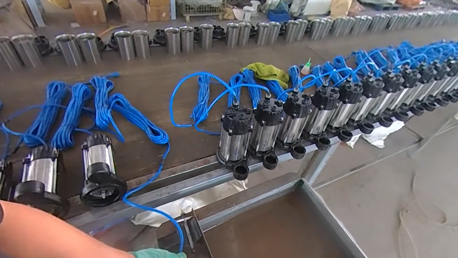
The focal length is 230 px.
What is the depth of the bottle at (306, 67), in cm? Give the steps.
Opposite edges: (311, 58), (300, 72)
Physical size ≈ 11.1 cm
Apparent size = √((311 - 300)² + (72 - 58)²) = 18 px
Depth = focal length · physical size / apparent size = 230 · 11.1 / 18 = 141.8 cm
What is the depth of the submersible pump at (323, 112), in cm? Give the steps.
Opposite edges: (331, 86), (318, 149)
Physical size ≈ 27.0 cm
Apparent size = √((331 - 318)² + (149 - 86)²) = 64 px
Depth = focal length · physical size / apparent size = 230 · 27.0 / 64 = 97.0 cm
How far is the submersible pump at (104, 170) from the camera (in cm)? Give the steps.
Opposite edges: (104, 134), (102, 206)
Physical size ≈ 23.3 cm
Apparent size = √((104 - 102)² + (206 - 134)²) = 72 px
Depth = focal length · physical size / apparent size = 230 · 23.3 / 72 = 74.4 cm
